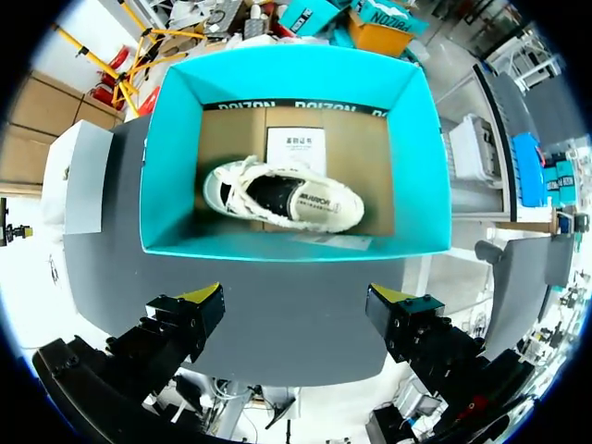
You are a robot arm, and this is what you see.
When you look at this picture and think about how far things are from the camera, which would you say is nearer, point (266, 234) or the matching sneaker seen at (283, 196)? -> The nearer one is the matching sneaker seen at (283, 196).
What depth would a depth sensor at the camera report for the teal cardboard shoebox seen at (166, 157)? -> About 23.9 centimeters from the camera.
Please identify which of point (440, 221) and point (261, 79) is nearest the camera. -> It looks like point (440, 221) is nearer.
Checking: how far is the teal cardboard shoebox seen at (166, 157) from point (440, 221)? -> Close to 40.5 centimeters.
Depth estimate for point (282, 100), please. -> It's roughly 31.5 centimeters from the lens.
farther from camera: point (348, 129) than point (362, 92)? Reply YES or NO. -> YES
